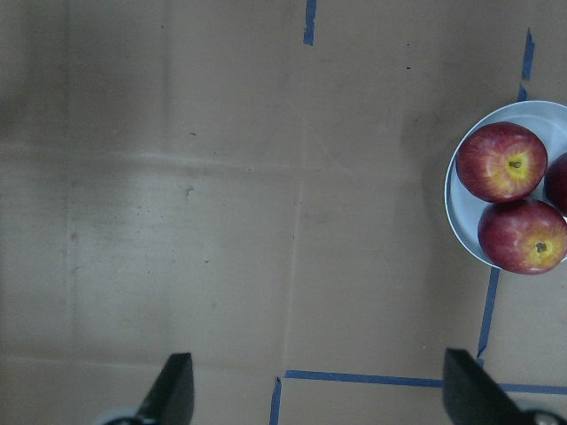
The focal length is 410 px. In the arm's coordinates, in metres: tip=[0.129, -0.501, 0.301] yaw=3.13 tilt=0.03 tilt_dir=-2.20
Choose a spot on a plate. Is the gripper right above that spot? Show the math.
Plate: at (544, 117)
Spot straight below the gripper: (291, 241)
Error right in the image ≈ 0.275 m
Error up in the image ≈ 0.130 m
Image right, in the arm's axes = (cos(yaw), sin(yaw)) = (cos(3.13), sin(3.13)) = (-1.000, 0.012)
Image up, in the arm's axes = (-sin(yaw), cos(yaw)) = (-0.012, -1.000)
Move = error right * image right + error up * image up = 0.275 * (-1.000, 0.012) + 0.130 * (-0.012, -1.000) = (-0.277, -0.127) m
New position = tip + move = (0.129, -0.501) + (-0.277, -0.127) = (-0.148, -0.628) m
Length of the move = sqrt((-0.277)^2 + (-0.127)^2) = 0.305 m
Lined up (within 0.02 m)? 0.305 >= 0.02, so no
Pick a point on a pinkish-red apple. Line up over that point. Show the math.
Pinkish-red apple: at (550, 185)
Spot straight below the gripper: (291, 241)
Error right in the image ≈ 0.272 m
Error up in the image ≈ 0.057 m
Image right, in the arm's axes = (cos(yaw), sin(yaw)) = (cos(3.13), sin(3.13)) = (-1.000, 0.012)
Image up, in the arm's axes = (-sin(yaw), cos(yaw)) = (-0.012, -1.000)
Move = error right * image right + error up * image up = 0.272 * (-1.000, 0.012) + 0.057 * (-0.012, -1.000) = (-0.273, -0.054) m
New position = tip + move = (0.129, -0.501) + (-0.273, -0.054) = (-0.144, -0.555) m
Length of the move = sqrt((-0.273)^2 + (-0.054)^2) = 0.278 m
Lined up to begin with (within 0.02 m)? 0.278 >= 0.02, so no
